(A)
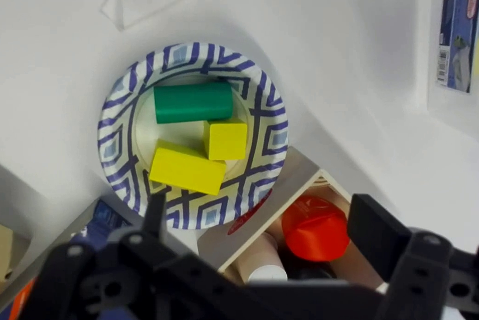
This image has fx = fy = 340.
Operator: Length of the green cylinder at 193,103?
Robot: In real life, the green cylinder at 193,103 is about 6.1 centimeters long.
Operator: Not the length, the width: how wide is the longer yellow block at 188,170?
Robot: A grasp on the longer yellow block at 188,170 requires a jaw opening of about 3.5 centimeters.
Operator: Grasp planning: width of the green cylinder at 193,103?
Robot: Edge to edge, the green cylinder at 193,103 spans 2.9 centimeters.
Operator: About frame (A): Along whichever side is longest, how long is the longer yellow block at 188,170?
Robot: Taking its longest dimension, the longer yellow block at 188,170 measures about 6.3 centimeters.
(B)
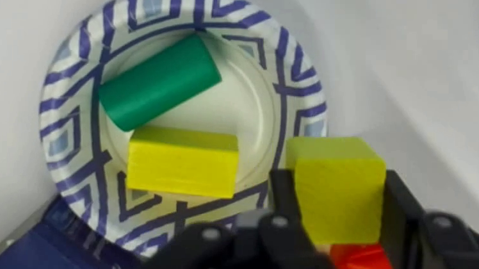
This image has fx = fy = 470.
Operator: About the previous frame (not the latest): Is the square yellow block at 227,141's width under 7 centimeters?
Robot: yes
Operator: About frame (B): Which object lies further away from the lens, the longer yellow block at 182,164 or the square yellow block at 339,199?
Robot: For the longer yellow block at 182,164 versus the square yellow block at 339,199, the deeper object is the longer yellow block.
